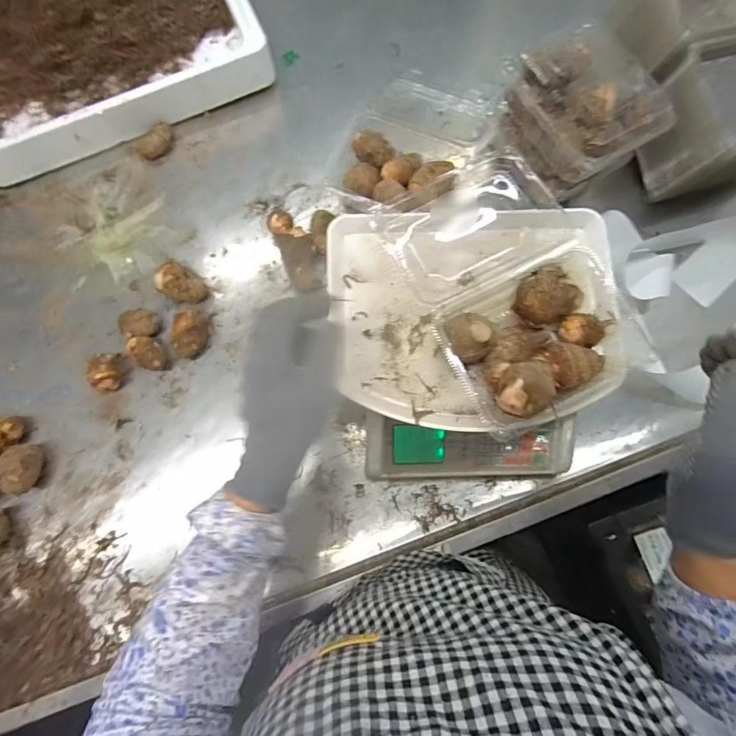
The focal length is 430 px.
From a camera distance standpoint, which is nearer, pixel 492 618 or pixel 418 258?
pixel 492 618

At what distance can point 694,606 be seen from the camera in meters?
0.307

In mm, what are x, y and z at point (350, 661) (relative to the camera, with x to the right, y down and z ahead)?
(-11, 174, 255)

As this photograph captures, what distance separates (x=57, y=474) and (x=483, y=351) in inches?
21.05

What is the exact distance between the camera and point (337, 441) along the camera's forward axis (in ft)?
1.746

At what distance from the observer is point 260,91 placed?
0.663 m

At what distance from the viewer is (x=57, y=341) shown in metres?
0.577

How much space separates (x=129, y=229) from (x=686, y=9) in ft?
2.733

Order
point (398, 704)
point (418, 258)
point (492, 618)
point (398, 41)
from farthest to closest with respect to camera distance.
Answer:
point (398, 41) → point (418, 258) → point (492, 618) → point (398, 704)

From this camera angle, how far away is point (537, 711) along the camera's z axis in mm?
208

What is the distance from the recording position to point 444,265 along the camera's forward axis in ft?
1.558

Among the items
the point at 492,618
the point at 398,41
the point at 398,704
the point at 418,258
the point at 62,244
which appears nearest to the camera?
the point at 398,704

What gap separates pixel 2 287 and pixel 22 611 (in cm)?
42.3

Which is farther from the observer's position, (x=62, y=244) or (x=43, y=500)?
(x=62, y=244)

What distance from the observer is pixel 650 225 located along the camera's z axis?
2.065ft

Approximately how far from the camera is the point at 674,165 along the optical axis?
1.763 ft

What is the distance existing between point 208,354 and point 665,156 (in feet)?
2.105

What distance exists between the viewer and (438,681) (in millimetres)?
233

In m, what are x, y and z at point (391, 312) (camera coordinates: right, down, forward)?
(0.025, -0.059, 0.456)

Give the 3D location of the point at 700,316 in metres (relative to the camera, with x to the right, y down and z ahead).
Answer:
(0.440, -0.069, 0.570)

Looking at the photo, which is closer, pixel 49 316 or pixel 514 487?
pixel 514 487

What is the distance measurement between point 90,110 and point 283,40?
314 millimetres

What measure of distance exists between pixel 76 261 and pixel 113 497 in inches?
13.08
